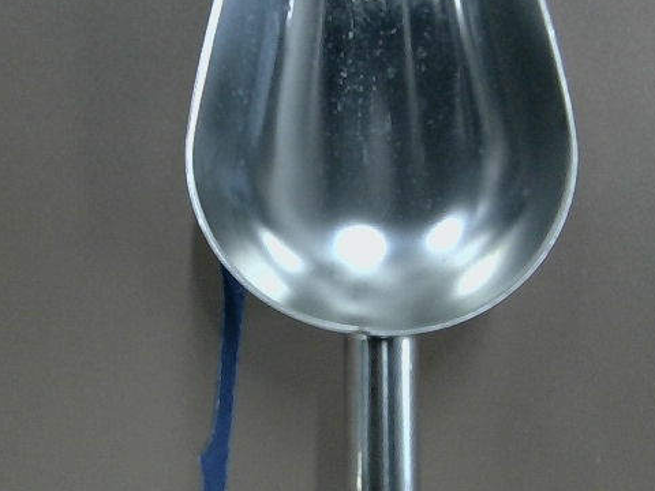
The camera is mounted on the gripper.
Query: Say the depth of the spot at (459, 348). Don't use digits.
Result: Two hundred three millimetres
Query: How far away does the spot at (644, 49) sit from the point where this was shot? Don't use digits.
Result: Two hundred millimetres
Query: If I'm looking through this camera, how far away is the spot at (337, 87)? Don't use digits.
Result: One hundred ninety-five millimetres
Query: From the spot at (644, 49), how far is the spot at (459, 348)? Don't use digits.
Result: One hundred eleven millimetres
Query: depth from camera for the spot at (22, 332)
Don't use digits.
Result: Two hundred nine millimetres
